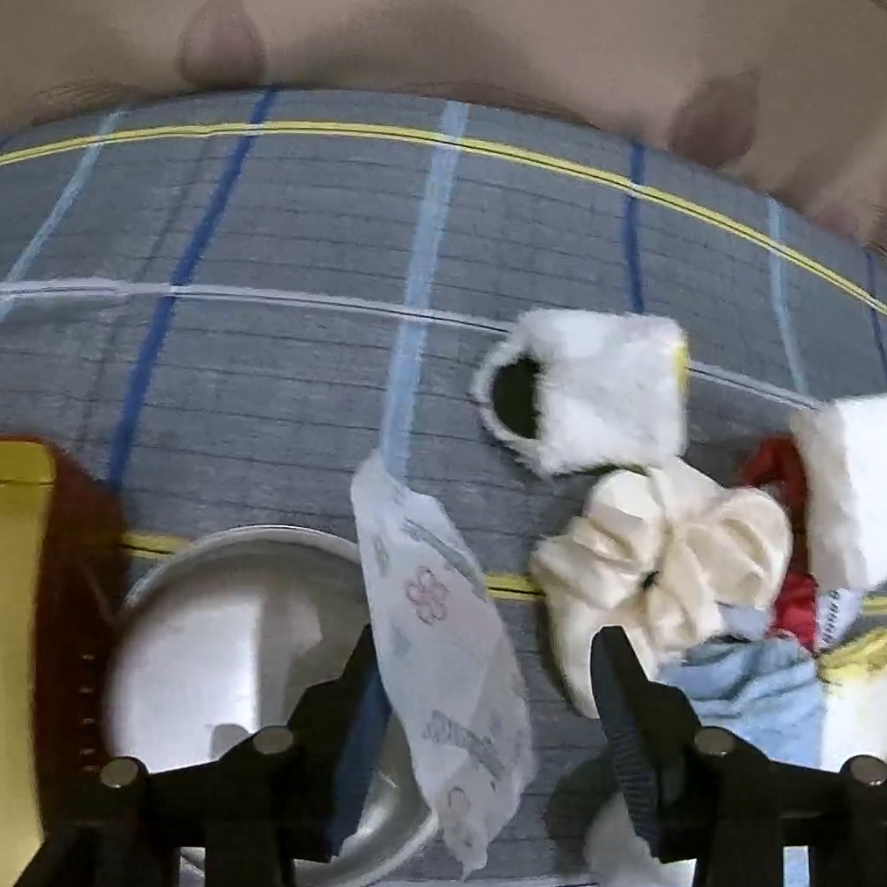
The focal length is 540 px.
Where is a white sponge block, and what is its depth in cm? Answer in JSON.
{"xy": [866, 494], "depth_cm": 16.0}
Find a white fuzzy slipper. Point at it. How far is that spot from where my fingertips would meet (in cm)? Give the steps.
Where the fingertips would meet: pixel (490, 633), depth: about 13.1 cm
White fuzzy slipper: pixel (590, 402), depth: about 18.0 cm
Forward = object depth - fingertip depth = 18.0 - 13.1 = 4.9 cm
Right of the fingertips: about 3.4 cm
Down from the fingertips: about -6.6 cm
Distance = sqrt(forward^2 + right^2 + down^2) = sqrt(4.9^2 + 3.4^2 + (-6.6)^2) = 8.9 cm
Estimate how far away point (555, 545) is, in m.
0.18
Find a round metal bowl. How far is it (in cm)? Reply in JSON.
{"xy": [222, 660], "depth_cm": 12.0}
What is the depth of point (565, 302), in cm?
23.2
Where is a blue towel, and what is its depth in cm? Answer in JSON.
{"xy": [752, 678], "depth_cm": 15.9}
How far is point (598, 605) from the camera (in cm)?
17.2
